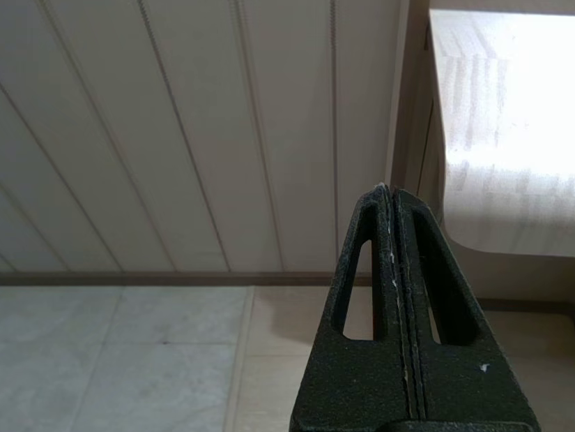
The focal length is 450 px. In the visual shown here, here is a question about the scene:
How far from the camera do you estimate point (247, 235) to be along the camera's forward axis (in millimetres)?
1007

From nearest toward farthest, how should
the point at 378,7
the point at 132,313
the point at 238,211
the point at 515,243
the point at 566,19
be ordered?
the point at 515,243, the point at 566,19, the point at 378,7, the point at 238,211, the point at 132,313

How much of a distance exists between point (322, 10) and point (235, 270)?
694 mm

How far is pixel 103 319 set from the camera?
112.9 cm

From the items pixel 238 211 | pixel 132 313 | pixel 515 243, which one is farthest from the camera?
pixel 132 313

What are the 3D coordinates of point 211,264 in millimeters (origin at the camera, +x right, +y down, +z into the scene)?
(-175, 116, 1118)

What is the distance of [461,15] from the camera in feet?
1.269

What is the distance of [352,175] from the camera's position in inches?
32.33

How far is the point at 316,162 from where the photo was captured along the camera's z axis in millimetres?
801

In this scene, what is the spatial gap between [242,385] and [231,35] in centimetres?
70.6

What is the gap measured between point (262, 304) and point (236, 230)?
0.700 feet

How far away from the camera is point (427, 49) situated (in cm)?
38.4

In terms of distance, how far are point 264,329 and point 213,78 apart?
0.597m

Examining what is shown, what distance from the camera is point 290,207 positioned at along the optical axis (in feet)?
2.988

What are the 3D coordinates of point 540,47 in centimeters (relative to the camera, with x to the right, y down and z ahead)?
(20.6, -13.9, 34.5)

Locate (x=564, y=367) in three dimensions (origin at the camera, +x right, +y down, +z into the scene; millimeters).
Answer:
(607, 333, 915)

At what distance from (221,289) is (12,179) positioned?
481 millimetres

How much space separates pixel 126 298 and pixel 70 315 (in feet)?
0.421

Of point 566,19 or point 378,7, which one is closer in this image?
point 566,19

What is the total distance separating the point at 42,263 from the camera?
1165mm

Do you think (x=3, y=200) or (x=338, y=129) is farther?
(x=3, y=200)

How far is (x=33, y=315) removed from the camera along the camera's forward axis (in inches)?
45.69
